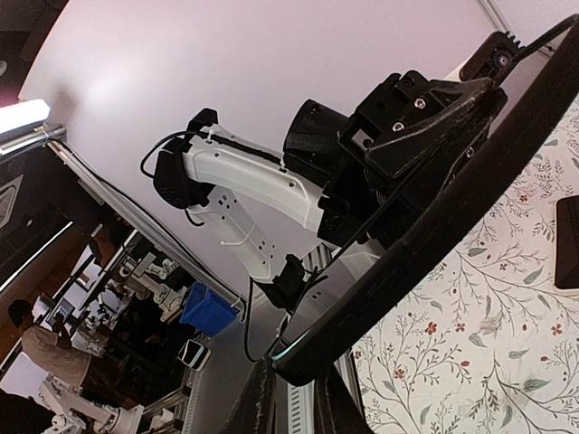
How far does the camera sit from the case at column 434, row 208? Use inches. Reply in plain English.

The case at column 434, row 208 appears at a camera distance of 2.5 in.

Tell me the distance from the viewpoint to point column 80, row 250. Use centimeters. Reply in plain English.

From the lens, point column 80, row 250 is about 411.3 cm away.

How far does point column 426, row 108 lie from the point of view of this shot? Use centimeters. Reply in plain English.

From the viewpoint of this photo, point column 426, row 108 is 15.4 cm away.

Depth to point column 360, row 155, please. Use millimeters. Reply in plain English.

The estimated depth of point column 360, row 155 from the camera is 190 mm.

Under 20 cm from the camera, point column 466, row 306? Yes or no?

No.

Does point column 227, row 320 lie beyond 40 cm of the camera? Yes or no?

Yes.

